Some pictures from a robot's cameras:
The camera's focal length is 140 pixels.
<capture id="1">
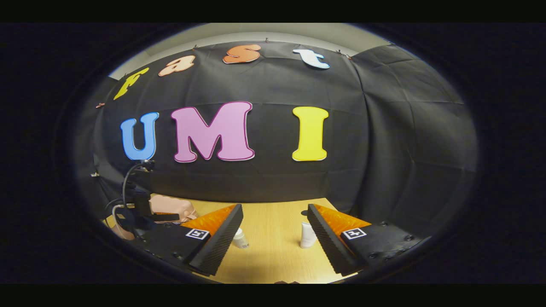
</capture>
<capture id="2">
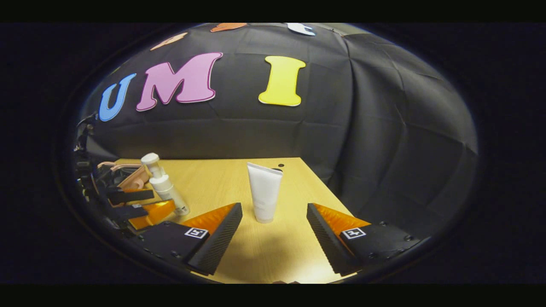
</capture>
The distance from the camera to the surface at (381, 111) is 46.5 cm.
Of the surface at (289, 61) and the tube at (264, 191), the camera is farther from the surface at (289, 61).
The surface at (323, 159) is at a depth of 68.6 cm.
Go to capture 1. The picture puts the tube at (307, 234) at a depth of 30.0 cm.
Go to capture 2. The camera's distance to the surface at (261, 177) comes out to 18.9 cm.
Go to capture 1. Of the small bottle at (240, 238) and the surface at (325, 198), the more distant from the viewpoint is the surface at (325, 198).
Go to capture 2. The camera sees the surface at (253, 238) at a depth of 21.2 cm.
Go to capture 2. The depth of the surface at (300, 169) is 51.6 cm.
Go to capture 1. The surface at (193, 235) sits 6.4 cm from the camera.
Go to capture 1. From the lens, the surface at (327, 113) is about 58.3 cm away.
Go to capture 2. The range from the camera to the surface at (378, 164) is 51.8 cm.
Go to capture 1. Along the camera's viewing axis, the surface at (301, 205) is 62.8 cm out.
